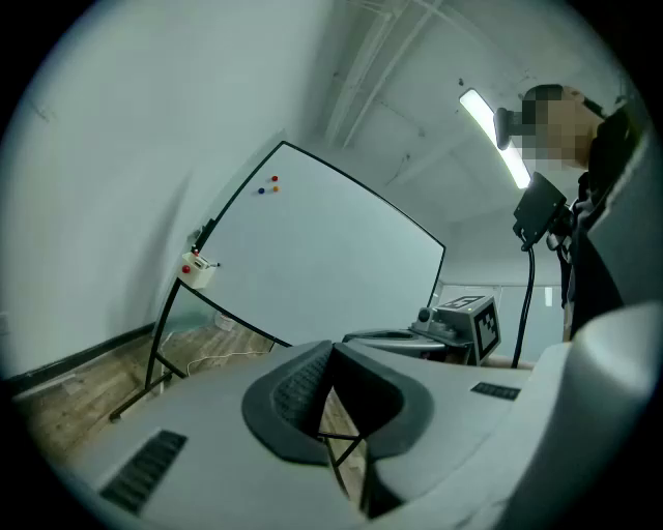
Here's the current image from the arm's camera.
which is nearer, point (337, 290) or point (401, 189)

Point (337, 290)

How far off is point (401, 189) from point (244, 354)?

Approximately 12.4 feet

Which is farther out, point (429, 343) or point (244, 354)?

Point (244, 354)

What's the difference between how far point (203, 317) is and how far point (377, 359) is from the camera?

Approximately 4.6 feet

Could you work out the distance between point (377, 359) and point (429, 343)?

Approximately 0.3 feet

